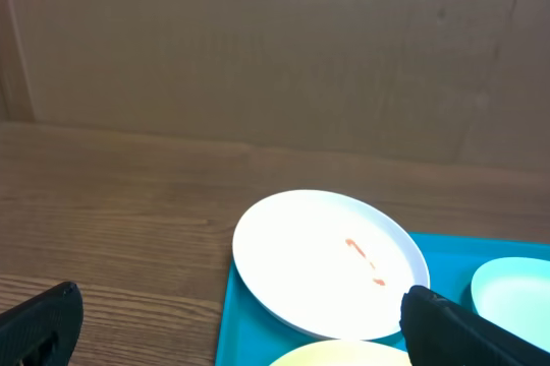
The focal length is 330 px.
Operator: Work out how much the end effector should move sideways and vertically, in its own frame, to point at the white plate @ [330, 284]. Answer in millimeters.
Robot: The sideways and vertical offset from the gripper's axis to the white plate @ [330, 284] is 84 mm to the right and 153 mm down.
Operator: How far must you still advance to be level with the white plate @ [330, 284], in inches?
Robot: Roughly 6.7 in.
